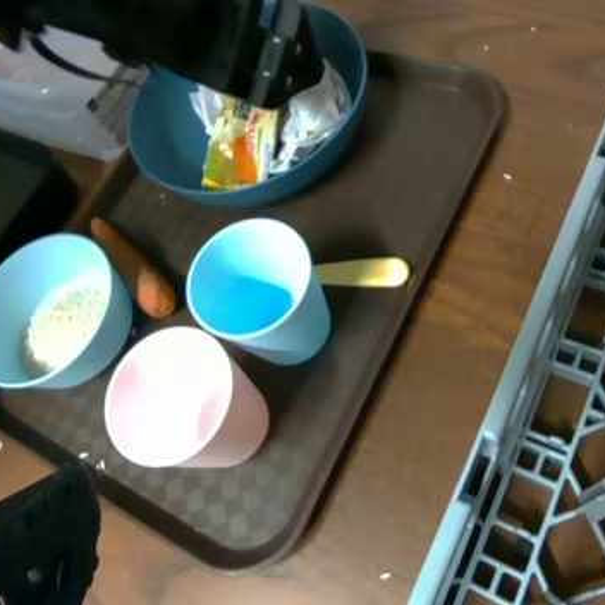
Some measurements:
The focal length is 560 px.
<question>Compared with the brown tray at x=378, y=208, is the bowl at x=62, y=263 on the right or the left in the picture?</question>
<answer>left</answer>
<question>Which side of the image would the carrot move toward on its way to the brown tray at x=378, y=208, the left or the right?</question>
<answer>right</answer>
